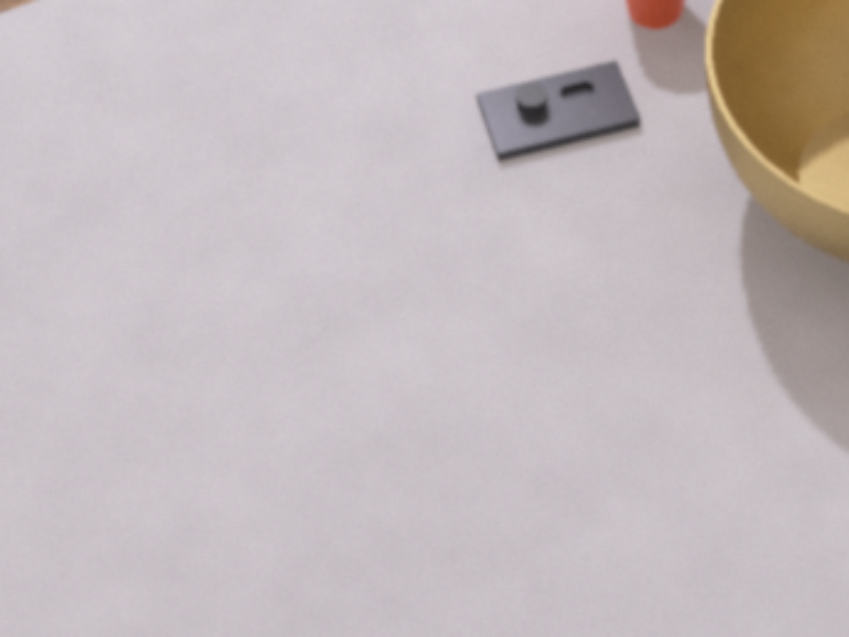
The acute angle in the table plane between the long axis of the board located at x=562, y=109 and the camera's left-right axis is 14°.
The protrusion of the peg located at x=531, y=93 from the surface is 12 millimetres.
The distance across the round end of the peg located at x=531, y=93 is 20 millimetres.
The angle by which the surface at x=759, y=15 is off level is 70°.
